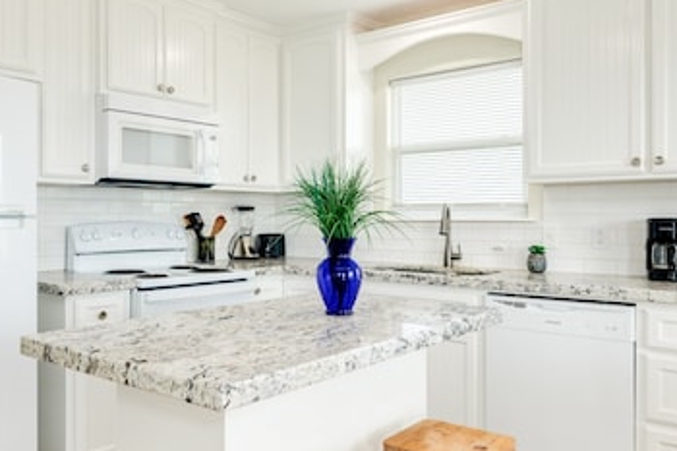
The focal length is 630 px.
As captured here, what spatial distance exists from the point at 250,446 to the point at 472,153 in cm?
284

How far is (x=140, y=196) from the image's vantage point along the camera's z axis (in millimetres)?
3580

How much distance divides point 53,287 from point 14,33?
1.10 metres

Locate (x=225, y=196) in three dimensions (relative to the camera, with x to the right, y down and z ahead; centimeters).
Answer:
(-75, -19, 413)

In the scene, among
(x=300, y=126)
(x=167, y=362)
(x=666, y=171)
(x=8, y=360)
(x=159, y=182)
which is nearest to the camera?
(x=167, y=362)

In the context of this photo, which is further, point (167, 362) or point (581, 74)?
point (581, 74)

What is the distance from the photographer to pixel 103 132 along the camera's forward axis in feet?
9.97

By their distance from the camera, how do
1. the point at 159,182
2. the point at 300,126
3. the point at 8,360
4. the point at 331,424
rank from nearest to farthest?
the point at 331,424 < the point at 8,360 < the point at 159,182 < the point at 300,126

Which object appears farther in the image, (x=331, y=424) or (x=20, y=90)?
(x=20, y=90)

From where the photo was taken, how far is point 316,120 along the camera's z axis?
3.98 m

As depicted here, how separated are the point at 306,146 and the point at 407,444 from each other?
8.65 feet

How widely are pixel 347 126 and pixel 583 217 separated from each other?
1416 mm

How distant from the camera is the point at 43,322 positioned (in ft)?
8.88

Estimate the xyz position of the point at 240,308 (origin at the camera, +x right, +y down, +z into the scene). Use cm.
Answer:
(-29, 25, 186)

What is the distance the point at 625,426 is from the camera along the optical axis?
267 centimetres

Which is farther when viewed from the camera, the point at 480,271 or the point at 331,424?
the point at 480,271

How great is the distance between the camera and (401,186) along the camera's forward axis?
13.4 feet

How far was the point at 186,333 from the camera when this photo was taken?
1484 mm

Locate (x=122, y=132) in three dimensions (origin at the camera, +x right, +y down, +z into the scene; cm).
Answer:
(-109, -47, 311)

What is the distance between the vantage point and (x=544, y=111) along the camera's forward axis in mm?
3146

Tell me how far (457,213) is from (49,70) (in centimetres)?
233

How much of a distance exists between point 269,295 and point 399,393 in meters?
1.87

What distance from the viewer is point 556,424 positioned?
2822mm
